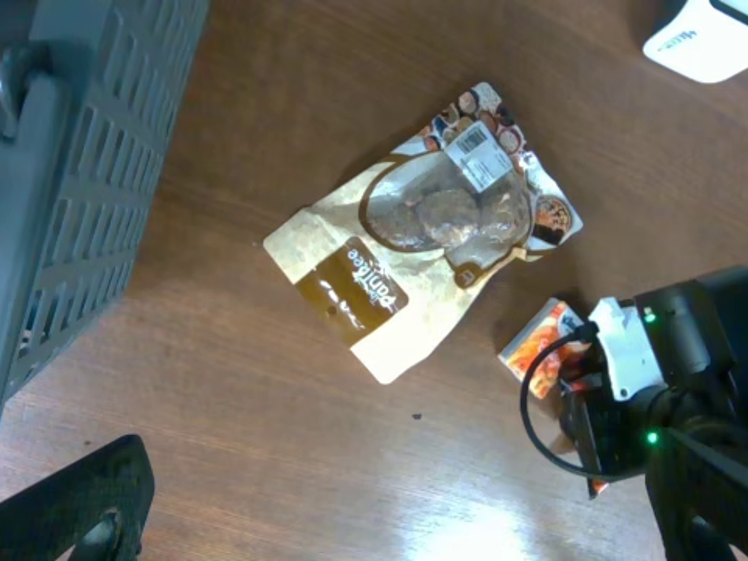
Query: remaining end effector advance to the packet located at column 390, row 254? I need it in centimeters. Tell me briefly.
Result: I'd say 30.5 cm.
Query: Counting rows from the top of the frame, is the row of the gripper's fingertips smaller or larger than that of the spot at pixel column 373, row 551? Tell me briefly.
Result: The row number is smaller for the gripper's fingertips.
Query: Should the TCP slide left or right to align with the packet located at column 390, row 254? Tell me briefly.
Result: Hmm, left.
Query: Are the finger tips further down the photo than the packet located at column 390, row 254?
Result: Yes.
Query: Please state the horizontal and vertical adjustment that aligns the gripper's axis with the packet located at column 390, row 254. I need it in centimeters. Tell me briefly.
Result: Move the gripper 1.2 cm left and 8.8 cm down.
